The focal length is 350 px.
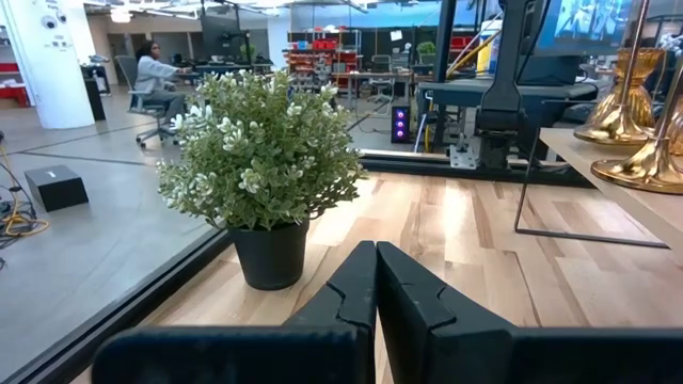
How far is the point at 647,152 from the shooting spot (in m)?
0.301

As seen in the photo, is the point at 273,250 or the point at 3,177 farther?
the point at 3,177

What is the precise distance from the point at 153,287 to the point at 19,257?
2425 mm

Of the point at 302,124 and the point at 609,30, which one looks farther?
the point at 609,30

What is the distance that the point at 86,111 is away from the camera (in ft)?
13.070

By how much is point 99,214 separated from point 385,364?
9.776 feet

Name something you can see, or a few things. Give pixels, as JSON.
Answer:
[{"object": "seated person", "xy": [155, 75]}]

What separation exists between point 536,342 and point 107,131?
19.382ft

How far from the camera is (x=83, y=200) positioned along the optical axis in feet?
9.203

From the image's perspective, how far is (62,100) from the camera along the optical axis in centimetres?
377.4

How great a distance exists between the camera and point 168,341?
35 mm

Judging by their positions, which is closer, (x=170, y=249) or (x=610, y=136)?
(x=610, y=136)

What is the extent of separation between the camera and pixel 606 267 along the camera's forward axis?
0.405 metres

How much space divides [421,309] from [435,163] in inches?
28.62

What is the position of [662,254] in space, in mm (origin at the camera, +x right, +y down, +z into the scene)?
(397, 74, 427)

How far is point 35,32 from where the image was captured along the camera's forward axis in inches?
133.42

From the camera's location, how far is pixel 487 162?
0.692m

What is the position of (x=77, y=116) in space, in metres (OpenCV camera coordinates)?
(-3.099, -0.911, 3.963)
